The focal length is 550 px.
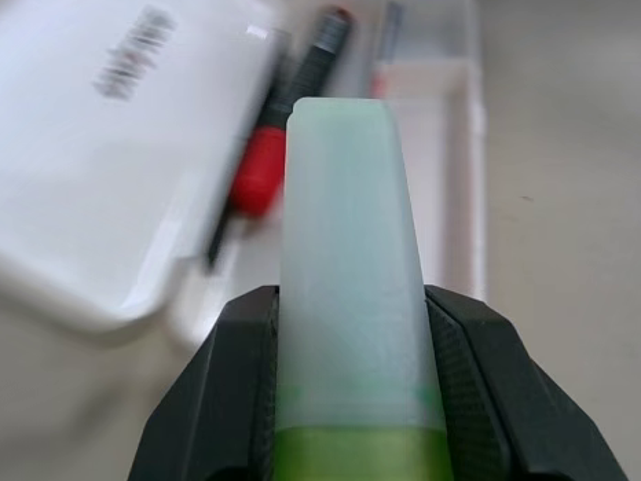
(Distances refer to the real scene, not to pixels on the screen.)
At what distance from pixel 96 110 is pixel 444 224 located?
11.7 cm

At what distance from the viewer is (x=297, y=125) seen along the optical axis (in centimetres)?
12.3

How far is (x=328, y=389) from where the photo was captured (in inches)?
3.04

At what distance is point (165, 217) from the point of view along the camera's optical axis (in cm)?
16.8

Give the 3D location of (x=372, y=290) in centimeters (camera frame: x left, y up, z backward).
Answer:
(-0.8, -0.8, -9.0)

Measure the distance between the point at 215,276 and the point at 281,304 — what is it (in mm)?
87

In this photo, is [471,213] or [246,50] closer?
[471,213]

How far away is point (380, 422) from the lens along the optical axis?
0.074m

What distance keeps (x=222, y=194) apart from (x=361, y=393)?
126 millimetres

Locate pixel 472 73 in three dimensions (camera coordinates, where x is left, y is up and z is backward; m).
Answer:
(-0.060, 0.066, -0.218)

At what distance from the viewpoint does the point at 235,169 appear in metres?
0.199

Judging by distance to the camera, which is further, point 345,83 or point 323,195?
point 345,83

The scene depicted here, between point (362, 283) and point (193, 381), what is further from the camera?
point (362, 283)

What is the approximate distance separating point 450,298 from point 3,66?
139mm

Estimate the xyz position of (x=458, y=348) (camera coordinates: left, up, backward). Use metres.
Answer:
(-0.019, -0.015, -0.074)

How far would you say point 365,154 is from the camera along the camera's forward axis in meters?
0.114

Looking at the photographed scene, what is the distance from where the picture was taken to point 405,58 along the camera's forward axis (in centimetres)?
24.2

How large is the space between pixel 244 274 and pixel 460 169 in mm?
85

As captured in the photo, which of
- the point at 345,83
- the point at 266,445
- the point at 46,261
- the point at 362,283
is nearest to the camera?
the point at 266,445

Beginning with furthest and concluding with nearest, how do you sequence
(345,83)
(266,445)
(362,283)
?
(345,83)
(362,283)
(266,445)

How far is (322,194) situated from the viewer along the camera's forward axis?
108 millimetres

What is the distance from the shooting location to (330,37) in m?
0.246

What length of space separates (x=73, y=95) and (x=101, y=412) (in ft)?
0.313
